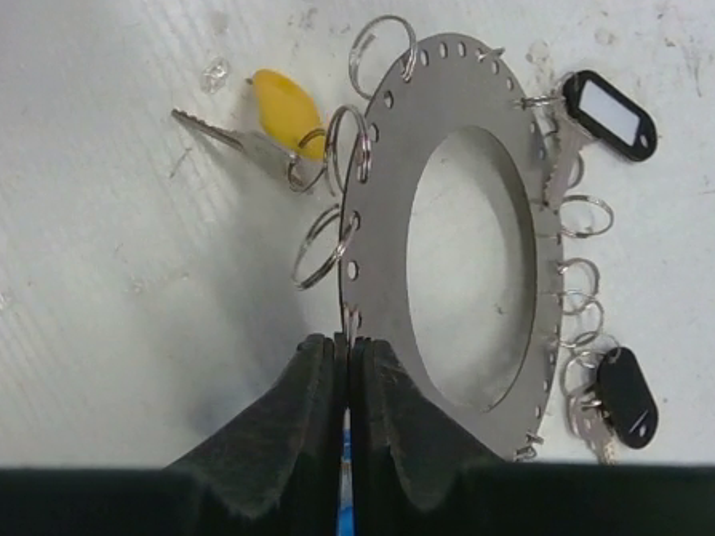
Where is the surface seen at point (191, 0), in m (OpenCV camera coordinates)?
(-0.052, -0.084, 0.216)

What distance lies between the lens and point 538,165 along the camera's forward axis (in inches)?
9.72

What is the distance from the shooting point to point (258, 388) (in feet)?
0.757

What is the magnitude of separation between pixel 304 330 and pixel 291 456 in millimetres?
152

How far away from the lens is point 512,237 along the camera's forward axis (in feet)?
0.851

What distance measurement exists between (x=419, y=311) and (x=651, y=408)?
111mm

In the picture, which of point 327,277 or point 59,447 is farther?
point 327,277

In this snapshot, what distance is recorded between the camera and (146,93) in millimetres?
213

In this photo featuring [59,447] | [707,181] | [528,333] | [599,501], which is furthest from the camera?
[707,181]

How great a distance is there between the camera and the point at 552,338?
0.839 ft

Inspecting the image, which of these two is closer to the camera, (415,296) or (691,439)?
(415,296)

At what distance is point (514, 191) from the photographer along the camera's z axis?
0.836ft

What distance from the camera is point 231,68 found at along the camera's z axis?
0.221m

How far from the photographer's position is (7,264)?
0.202m

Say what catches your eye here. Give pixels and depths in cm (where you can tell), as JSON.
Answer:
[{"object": "black-framed tag", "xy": [608, 116], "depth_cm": 26.8}, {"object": "yellow-tagged key", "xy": [283, 116], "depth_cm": 22.3}, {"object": "black-headed key", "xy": [626, 396], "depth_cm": 27.6}, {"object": "keyring", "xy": [378, 223]}]

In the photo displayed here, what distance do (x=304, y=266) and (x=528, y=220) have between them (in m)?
0.082

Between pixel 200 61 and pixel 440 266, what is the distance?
4.23 inches

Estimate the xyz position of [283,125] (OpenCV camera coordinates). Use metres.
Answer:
(-0.024, -0.046, 0.223)
